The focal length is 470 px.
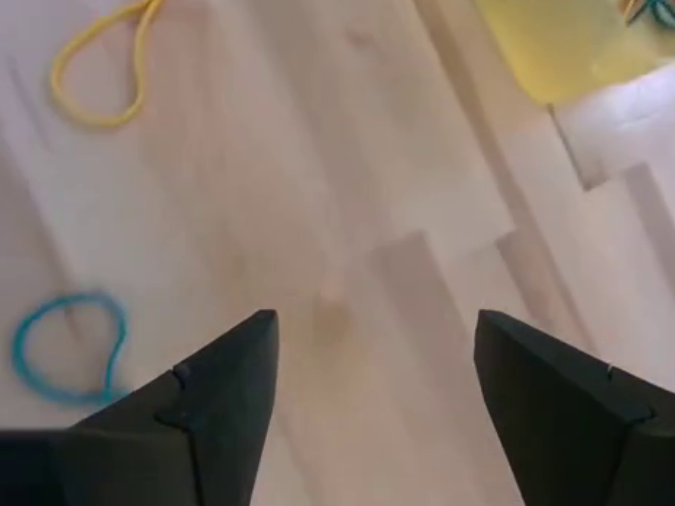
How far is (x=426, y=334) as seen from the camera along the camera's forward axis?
0.680 ft

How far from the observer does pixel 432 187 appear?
213 millimetres

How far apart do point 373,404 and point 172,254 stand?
0.10 m

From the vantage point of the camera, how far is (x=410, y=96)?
214mm

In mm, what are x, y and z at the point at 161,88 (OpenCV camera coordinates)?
(-70, -65, 189)

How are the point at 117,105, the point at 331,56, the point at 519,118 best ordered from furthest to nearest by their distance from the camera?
the point at 519,118 > the point at 331,56 > the point at 117,105

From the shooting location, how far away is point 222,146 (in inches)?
7.57

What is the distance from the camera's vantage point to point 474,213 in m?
0.22

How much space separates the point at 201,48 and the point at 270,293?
0.10 meters

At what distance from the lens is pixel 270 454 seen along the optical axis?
0.615ft

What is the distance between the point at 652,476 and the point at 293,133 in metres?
0.17

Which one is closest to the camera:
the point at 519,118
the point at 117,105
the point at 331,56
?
the point at 117,105

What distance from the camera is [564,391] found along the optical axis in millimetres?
72

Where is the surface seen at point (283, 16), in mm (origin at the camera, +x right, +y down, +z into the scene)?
(-23, -101, 203)

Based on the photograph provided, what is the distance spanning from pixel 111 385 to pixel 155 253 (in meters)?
0.05

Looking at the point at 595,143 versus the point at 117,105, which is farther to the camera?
the point at 595,143

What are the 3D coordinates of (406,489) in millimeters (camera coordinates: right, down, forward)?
(29, 100, 200)

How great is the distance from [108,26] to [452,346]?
0.19 meters

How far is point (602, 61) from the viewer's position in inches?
6.95

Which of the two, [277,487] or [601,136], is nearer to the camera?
[277,487]

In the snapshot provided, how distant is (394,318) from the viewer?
20.4cm

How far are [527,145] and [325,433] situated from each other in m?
0.16

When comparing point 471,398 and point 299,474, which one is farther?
point 471,398
